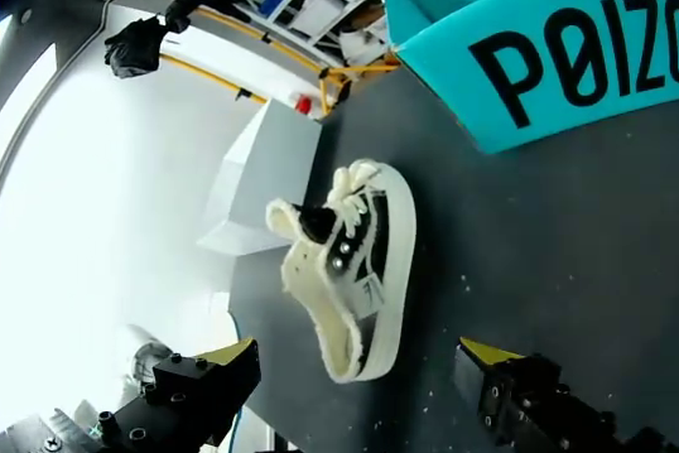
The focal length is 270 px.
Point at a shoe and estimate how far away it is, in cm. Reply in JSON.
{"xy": [347, 261], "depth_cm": 24.7}
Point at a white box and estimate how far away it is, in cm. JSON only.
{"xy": [265, 165], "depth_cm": 46.9}
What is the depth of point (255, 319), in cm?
56.0
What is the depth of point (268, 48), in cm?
168.6
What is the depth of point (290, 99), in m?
2.11
